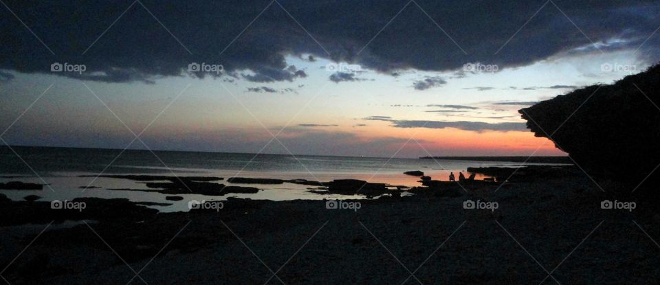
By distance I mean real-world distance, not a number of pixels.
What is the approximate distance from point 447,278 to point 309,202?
21201 millimetres

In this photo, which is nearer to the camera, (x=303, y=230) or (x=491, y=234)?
(x=491, y=234)

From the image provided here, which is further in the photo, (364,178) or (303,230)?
(364,178)

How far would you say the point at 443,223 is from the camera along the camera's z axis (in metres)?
15.1

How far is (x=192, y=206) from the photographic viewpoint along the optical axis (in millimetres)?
28531

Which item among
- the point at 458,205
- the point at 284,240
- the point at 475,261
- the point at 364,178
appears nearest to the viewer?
the point at 475,261

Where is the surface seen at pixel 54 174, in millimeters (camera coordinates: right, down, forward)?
(-39370, 4620, 55531)

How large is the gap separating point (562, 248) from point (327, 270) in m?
6.61

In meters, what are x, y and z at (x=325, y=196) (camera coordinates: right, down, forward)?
(-0.44, 5.32, 38.56)

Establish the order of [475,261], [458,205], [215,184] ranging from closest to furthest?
[475,261], [458,205], [215,184]

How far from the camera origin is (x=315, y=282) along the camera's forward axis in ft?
33.4

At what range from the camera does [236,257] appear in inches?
528

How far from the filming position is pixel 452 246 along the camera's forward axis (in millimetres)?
12219

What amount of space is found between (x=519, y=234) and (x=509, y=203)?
6355 mm

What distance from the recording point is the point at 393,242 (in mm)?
13539

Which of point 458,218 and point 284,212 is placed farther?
point 284,212

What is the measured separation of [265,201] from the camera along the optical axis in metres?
31.4

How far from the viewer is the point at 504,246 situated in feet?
38.1

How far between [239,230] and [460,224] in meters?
10.5

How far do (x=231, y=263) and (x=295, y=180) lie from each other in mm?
45332

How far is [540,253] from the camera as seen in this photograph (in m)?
10.8

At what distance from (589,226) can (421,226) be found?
549 centimetres

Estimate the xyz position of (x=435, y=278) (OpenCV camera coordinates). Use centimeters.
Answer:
(264, 340, 970)
